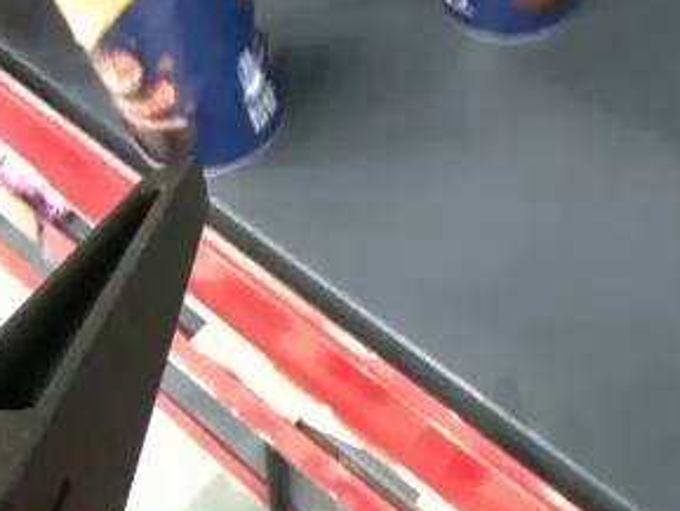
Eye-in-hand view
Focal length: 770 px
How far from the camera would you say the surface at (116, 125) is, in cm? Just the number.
34.1
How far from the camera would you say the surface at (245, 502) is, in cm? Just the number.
119.2
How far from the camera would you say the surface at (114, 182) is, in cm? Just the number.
33.8
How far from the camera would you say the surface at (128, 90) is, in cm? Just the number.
27.5
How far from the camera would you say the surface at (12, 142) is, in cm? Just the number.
38.1
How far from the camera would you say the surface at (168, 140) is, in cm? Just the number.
29.8
